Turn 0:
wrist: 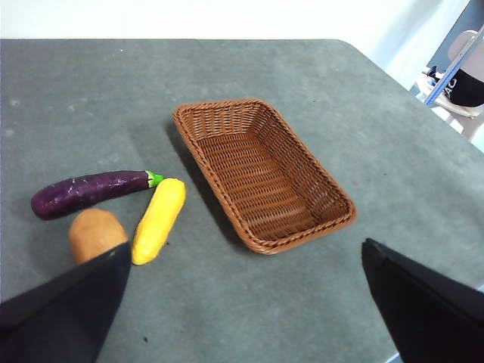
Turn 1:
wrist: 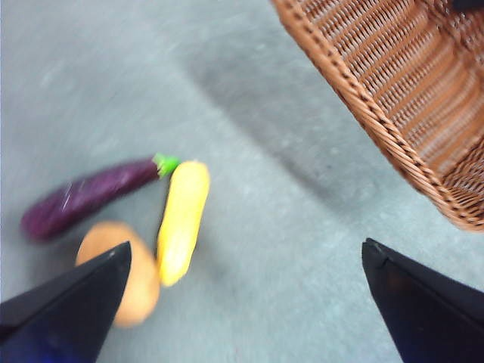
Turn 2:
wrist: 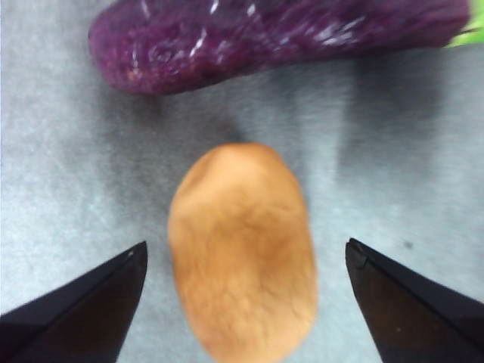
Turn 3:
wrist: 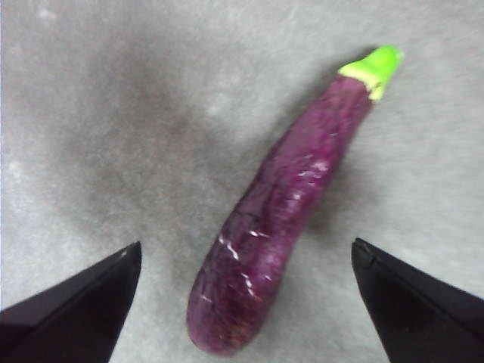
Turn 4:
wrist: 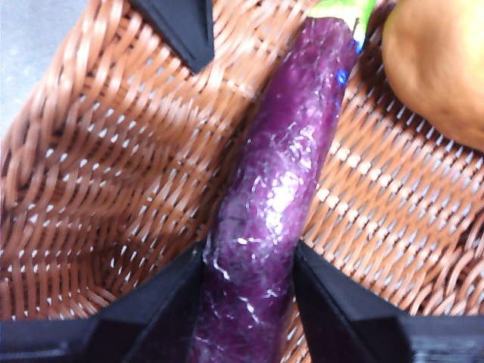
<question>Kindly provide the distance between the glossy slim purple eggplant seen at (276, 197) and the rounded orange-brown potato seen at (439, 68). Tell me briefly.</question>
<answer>7 centimeters</answer>
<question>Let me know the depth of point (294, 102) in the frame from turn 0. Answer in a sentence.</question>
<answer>The depth is 78 centimeters.</answer>
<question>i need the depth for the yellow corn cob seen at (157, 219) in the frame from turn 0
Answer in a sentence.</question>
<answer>It's roughly 43 centimeters from the lens.</answer>
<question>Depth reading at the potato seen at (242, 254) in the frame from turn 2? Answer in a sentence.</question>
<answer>I'd say 12 centimeters.</answer>
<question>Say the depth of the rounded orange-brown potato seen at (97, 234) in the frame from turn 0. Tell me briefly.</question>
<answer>Depth: 37 centimeters.</answer>
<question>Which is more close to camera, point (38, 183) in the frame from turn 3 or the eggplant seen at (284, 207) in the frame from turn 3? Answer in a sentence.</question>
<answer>That would be the eggplant seen at (284, 207) in the frame from turn 3.</answer>
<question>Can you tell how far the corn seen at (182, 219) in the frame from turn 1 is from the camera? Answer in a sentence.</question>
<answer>The corn seen at (182, 219) in the frame from turn 1 sits about 35 centimeters away.</answer>
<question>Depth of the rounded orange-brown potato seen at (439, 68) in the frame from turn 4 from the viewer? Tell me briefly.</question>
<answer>Close to 11 centimeters.</answer>
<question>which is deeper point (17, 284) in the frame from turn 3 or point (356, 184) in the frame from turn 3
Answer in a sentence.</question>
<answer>Point (17, 284) in the frame from turn 3 is the farther one.</answer>
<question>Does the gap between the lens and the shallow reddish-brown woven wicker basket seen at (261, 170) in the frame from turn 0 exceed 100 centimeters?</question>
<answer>nope</answer>
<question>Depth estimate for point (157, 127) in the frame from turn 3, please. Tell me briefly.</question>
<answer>22 centimeters or so.</answer>
